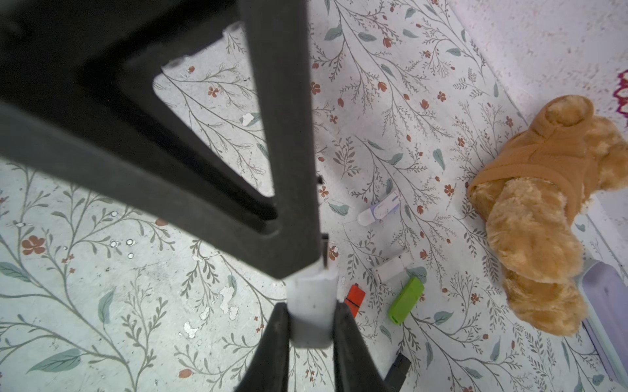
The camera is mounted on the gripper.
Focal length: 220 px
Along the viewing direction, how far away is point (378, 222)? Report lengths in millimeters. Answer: Point (378, 222) sits about 282 mm away.
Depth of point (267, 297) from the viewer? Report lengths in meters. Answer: It's about 0.231 m away.
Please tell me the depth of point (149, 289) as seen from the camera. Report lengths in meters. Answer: It's about 0.205 m away.
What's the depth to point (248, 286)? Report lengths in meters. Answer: Estimated at 0.228 m.
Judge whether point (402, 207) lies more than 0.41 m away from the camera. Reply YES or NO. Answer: NO
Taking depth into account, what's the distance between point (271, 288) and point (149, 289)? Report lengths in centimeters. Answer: Close to 11.4 cm.
